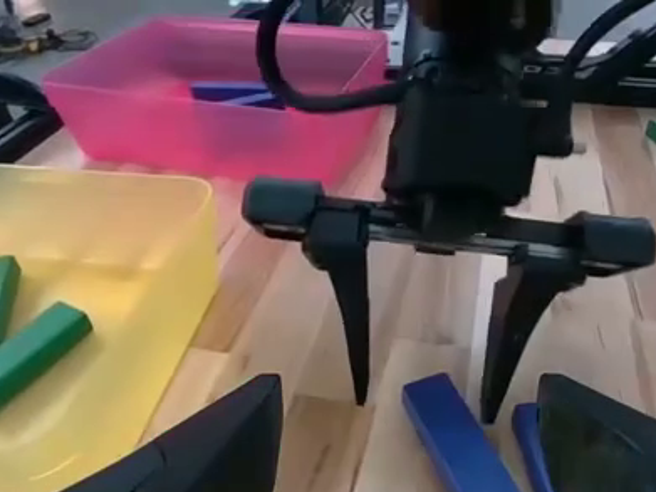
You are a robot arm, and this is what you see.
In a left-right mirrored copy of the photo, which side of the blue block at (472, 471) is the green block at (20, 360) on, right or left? right
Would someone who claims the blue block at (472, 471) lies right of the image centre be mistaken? no
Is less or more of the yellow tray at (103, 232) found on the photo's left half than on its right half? more
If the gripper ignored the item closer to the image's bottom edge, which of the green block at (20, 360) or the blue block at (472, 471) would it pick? the green block
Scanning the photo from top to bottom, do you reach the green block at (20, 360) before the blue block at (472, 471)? yes
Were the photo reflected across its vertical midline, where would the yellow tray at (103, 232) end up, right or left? right
